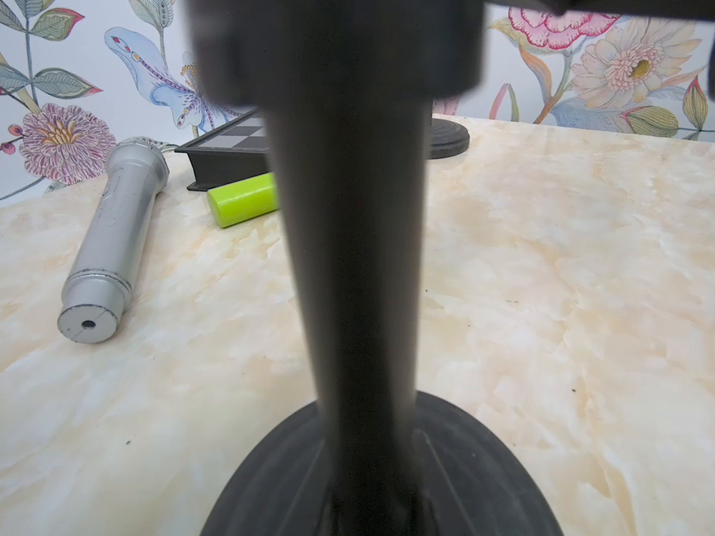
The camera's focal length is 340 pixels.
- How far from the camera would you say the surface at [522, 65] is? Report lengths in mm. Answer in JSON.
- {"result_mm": 531}
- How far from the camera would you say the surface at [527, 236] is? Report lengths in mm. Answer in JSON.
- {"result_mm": 255}
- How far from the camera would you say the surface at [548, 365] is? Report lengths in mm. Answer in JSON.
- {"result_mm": 164}
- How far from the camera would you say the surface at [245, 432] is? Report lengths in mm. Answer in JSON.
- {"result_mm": 150}
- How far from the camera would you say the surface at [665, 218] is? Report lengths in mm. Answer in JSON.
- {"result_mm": 264}
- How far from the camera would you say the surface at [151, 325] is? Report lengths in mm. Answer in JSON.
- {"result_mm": 208}
